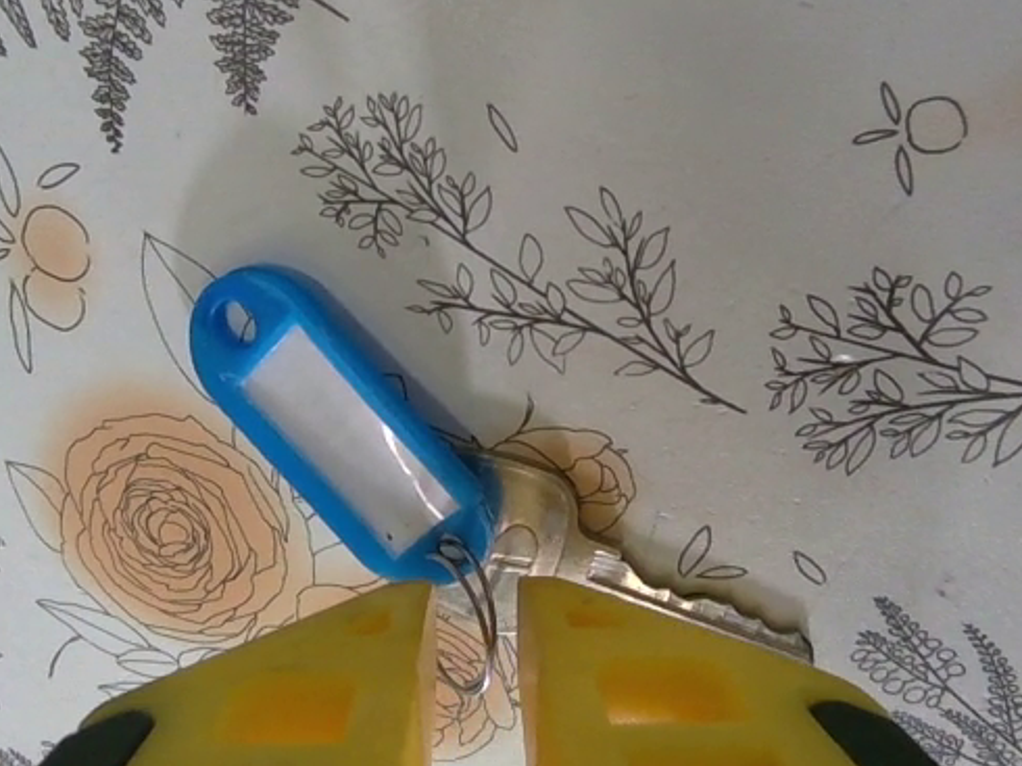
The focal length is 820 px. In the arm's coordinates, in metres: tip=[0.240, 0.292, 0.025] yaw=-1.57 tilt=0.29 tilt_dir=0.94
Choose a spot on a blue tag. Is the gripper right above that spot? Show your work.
Blue tag: at (326, 437)
Spot straight below the gripper: (496, 565)
Offset right in the image ≈ -0.022 m
Offset up in the image ≈ 0.016 m
Image right, in the arm's axes = (cos(yaw), sin(yaw)) = (cos(-1.57), sin(-1.57)) = (0.001, -1.000)
Image up, in the arm's axes = (-sin(yaw), cos(yaw)) = (1.000, 0.001)
Move = offset right × image right + offset up × image up = -0.022 × (0.001, -1.000) + 0.016 × (1.000, 0.001) = (0.016, 0.022) m
Goal = tip + move = (0.240, 0.292) + (0.016, 0.022) = (0.256, 0.314) m
Length of the move = √(0.016² + 0.022²) = 0.027 m
Lined up (within 0.02 m)? 0.027 ≥ 0.02, so no
